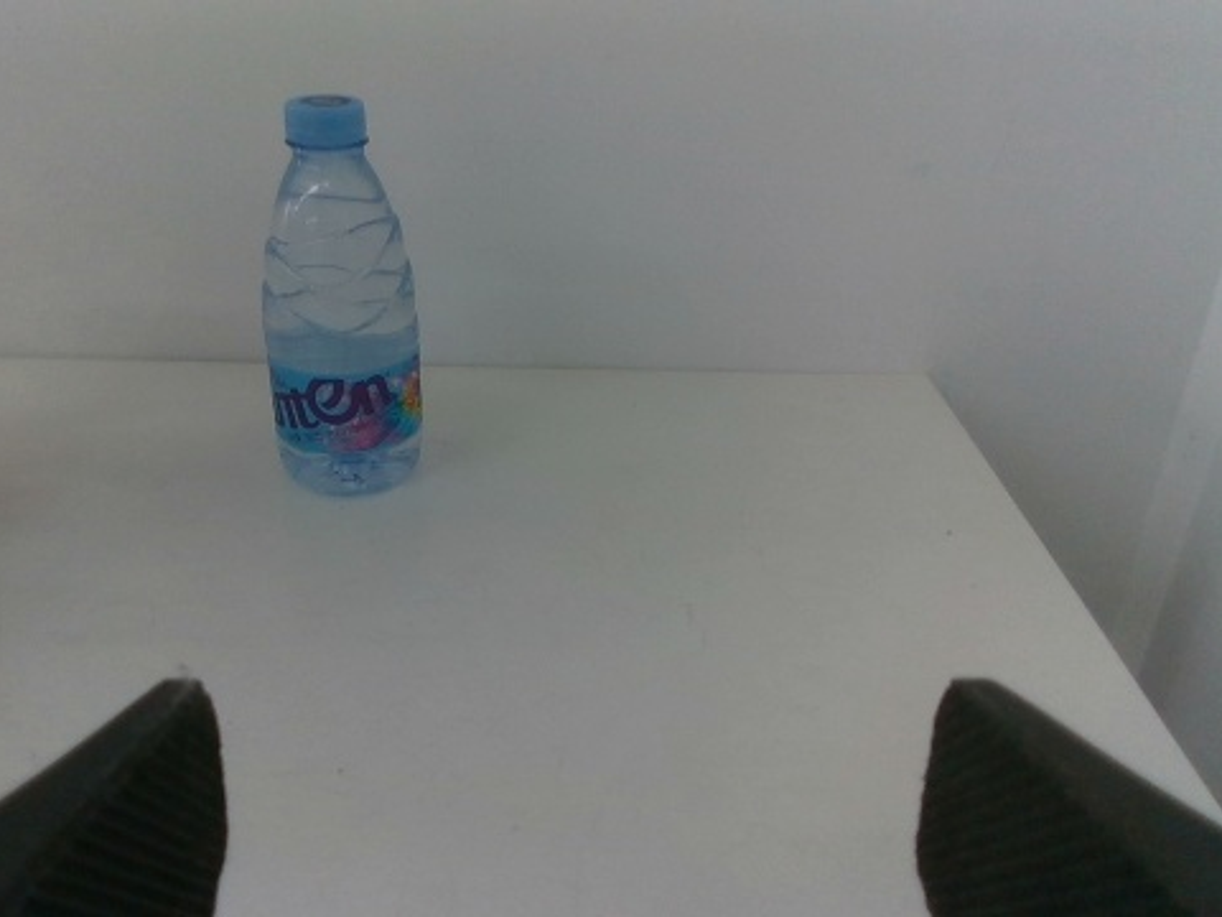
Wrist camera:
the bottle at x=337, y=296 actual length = 0.17 metres
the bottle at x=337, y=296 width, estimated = 0.06 metres
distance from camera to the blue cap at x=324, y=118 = 0.46 metres
